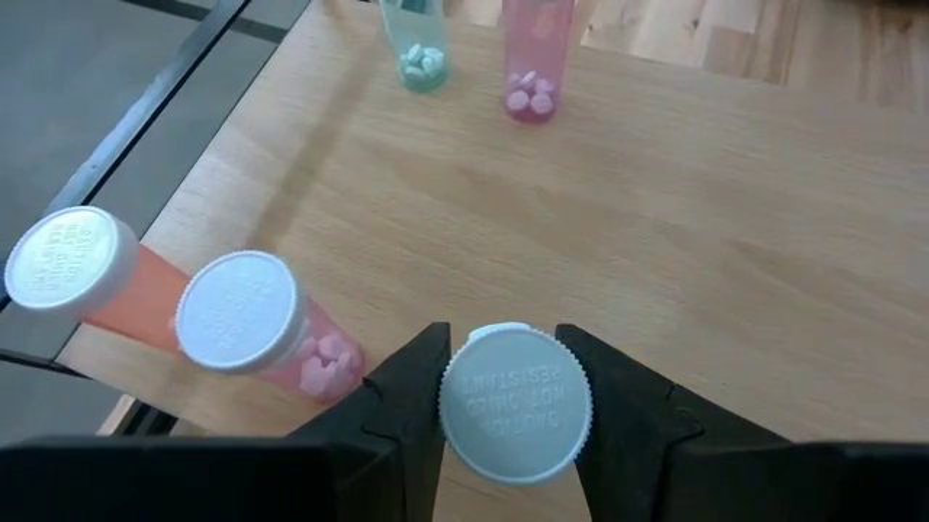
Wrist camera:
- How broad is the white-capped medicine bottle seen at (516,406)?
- 1 inch
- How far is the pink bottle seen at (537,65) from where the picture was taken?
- 7 inches
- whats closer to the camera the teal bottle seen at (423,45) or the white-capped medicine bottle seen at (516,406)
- The white-capped medicine bottle
